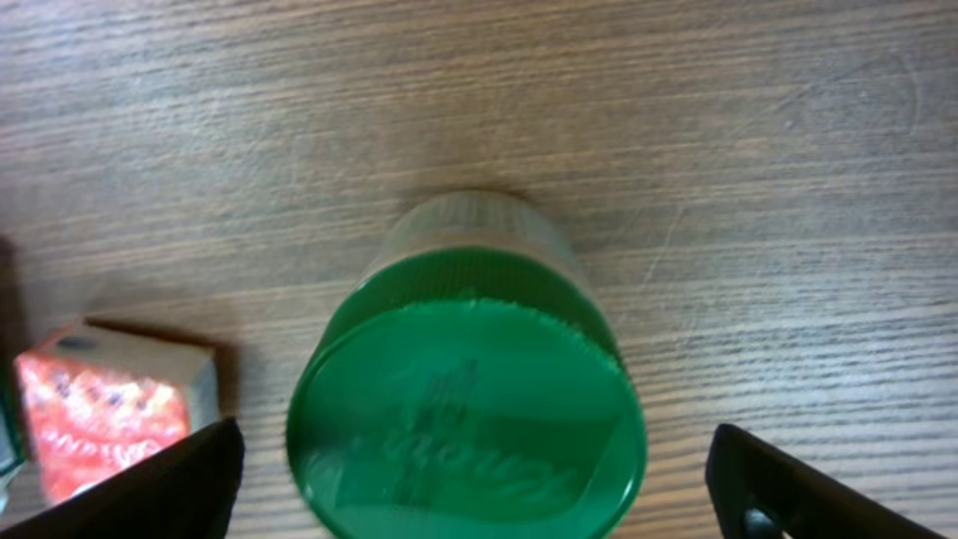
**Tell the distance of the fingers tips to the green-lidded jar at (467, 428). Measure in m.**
0.012

